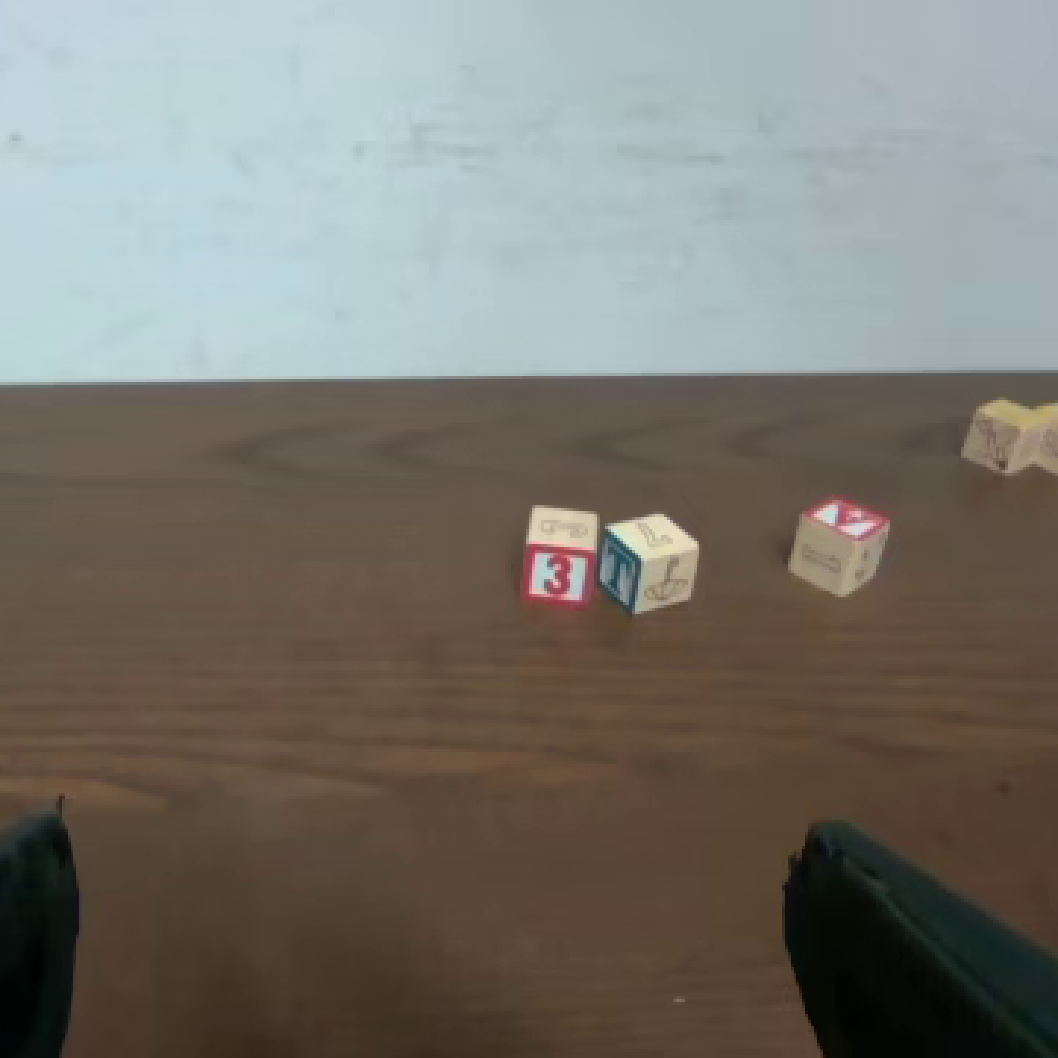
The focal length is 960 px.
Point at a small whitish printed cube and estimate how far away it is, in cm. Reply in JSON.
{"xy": [1006, 427], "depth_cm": 51.5}
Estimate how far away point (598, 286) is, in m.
0.589
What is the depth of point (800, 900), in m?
0.094
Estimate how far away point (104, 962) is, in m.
0.264
